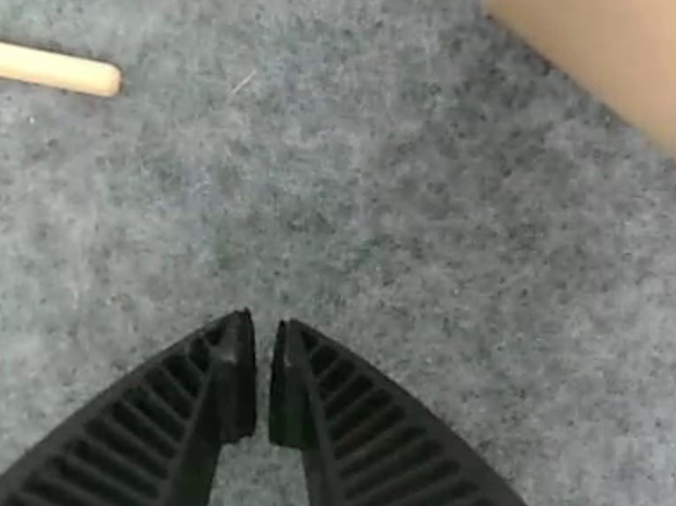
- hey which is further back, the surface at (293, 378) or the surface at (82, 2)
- Depth comparison of the surface at (293, 378) and the surface at (82, 2): the farther is the surface at (82, 2).
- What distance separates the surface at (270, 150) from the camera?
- The depth of the surface at (270, 150) is 5.4 inches.
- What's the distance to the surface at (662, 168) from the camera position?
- The surface at (662, 168) has a depth from the camera of 5.6 inches.
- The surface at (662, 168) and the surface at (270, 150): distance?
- The surface at (270, 150) lies at a distance from the surface at (662, 168) of about 2.7 inches.
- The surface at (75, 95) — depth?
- The scene depth at the surface at (75, 95) is 5.3 inches.
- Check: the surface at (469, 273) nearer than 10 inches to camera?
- yes
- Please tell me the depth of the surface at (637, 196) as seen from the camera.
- The camera is separated from the surface at (637, 196) by 5.6 inches.
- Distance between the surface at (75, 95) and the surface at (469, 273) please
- The direct distance between the surface at (75, 95) and the surface at (469, 273) works out to 2.9 inches.
